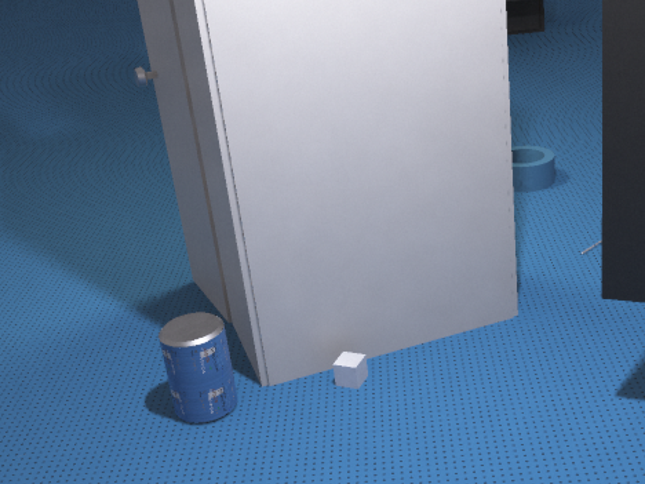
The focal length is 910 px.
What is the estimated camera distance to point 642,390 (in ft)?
3.330

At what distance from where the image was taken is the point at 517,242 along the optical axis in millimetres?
1404

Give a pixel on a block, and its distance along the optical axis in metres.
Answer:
(350, 370), 1.086 metres

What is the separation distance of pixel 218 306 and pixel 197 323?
0.246 m

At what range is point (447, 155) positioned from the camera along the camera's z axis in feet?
3.543

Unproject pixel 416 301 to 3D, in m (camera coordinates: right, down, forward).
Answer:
(0.119, 0.074, 1.143)

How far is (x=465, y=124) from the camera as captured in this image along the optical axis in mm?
1072

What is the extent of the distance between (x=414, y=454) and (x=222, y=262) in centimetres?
39.9

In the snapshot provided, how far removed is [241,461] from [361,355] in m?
0.199

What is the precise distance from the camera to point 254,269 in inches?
41.78

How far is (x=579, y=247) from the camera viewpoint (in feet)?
4.463

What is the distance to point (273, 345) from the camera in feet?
3.627

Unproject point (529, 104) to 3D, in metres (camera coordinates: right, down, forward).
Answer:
(0.472, -0.314, 2.046)

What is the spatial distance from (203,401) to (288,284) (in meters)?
0.165

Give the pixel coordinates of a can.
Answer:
(199, 367)

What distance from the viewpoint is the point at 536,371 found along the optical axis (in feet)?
3.535
